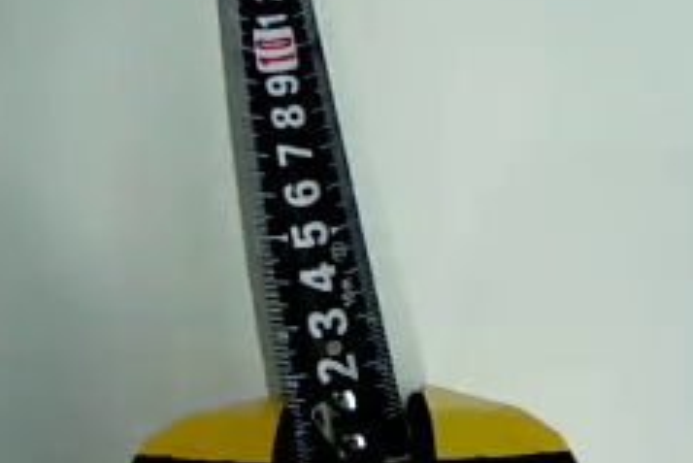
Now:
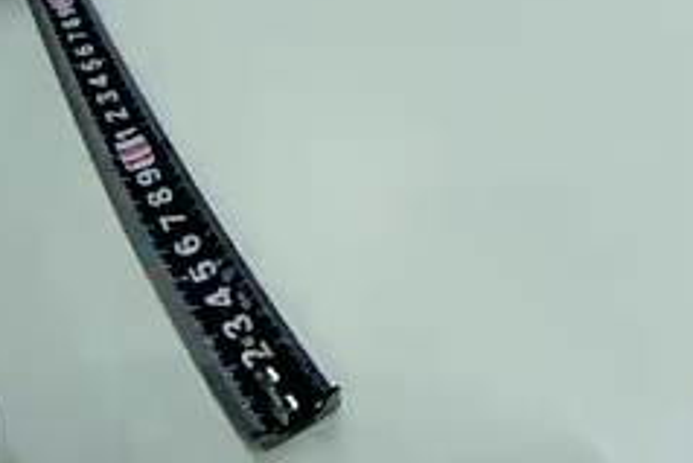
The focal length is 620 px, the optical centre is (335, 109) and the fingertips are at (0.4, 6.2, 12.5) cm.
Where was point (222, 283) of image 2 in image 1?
[327, 254]
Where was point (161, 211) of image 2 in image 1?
[284, 136]
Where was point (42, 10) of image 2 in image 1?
out of view
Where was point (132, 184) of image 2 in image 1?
[258, 90]
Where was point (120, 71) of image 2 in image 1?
out of view
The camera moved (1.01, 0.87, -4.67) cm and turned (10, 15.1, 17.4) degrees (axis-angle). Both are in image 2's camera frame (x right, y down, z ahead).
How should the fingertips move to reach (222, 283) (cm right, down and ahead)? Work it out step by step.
Match in image 1: (327, 254)
Lens distortion: small
Corrected for the turn = (327, 254) rotated by (-10, -15.1, -17.4) degrees = (222, 401)
Parallax in y = 401 − 283 = 118 px
Pixels from centre = 401 − 109 = 292 px
Depth = (focal length × move down − pixels from centre × move ahead) ÷ parallax = (620 × 0.87 − 292 × (-4.67)) ÷ 118 = (539.4 − (-1363.64)) ÷ 118 = 1903.04 ÷ 118 = 16.1 cm
Right of the camera ≈ -3.1 cm
Down from the camera ≈ 4.7 cm
Offset = (right, down, depth) − fingertips = (-3.1, 4.7, 16.1) − (0.4, 6.2, 12.5) = (-3.5, -1.5, 3.6) cm
Would the fingertips close on that exact spot? no
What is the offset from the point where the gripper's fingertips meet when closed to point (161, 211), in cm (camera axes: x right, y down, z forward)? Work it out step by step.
Match in image 1: (284, 136)
Lens distortion: small
Corrected for the turn = (284, 136) rotated by (-10, -15.1, -17.4) degrees = (139, 292)
Parallax in y = 292 − 211 = 81 px
Pixels from centre = 292 − 109 = 183 px
Depth = (focal length × move down − pixels from centre × move ahead) ÷ parallax = (620 × 0.87 − 183 × (-4.67)) ÷ 81 = (539.4 − (-854.61)) ÷ 81 = 1394.01 ÷ 81 = 17.2 cm
Right of the camera ≈ -5.0 cm
Down from the camera ≈ 2.9 cm
Offset = (right, down, depth) − fingertips = (-5.0, 2.9, 17.2) − (0.4, 6.2, 12.5) = (-5.4, -3.3, 4.7) cm
Would the fingertips close on that exact spot? no
